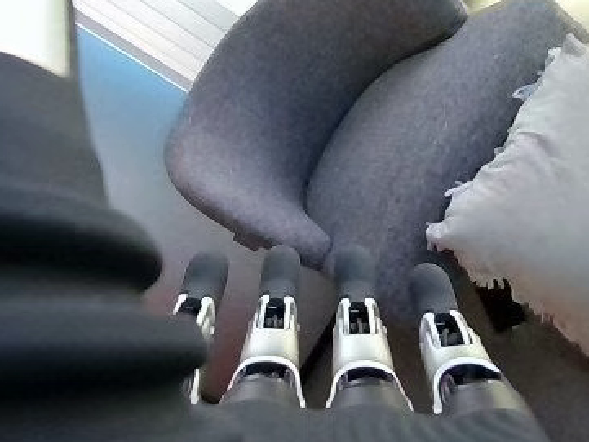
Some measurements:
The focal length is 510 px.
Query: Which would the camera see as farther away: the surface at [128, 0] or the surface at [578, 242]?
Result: surface at [128, 0]
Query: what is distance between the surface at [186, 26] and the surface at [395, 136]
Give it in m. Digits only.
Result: 1.59
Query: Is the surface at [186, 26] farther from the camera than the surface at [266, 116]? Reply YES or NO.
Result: YES
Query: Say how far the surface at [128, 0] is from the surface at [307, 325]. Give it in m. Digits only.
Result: 1.56
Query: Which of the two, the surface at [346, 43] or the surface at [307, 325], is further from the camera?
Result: surface at [307, 325]
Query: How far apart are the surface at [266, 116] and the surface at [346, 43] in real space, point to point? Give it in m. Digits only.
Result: 0.27
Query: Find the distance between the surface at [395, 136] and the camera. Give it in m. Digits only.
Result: 0.95
